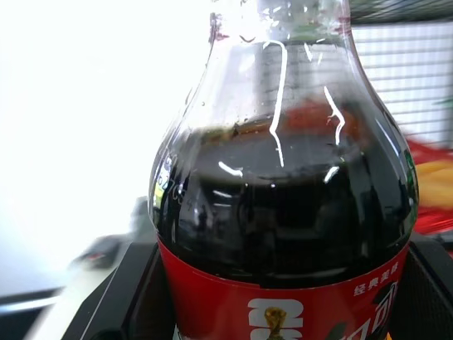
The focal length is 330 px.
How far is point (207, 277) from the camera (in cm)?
6.1
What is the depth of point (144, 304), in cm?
6.6
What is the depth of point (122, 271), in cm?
7.1
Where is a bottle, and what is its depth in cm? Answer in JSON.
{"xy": [257, 317], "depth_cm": 6.0}
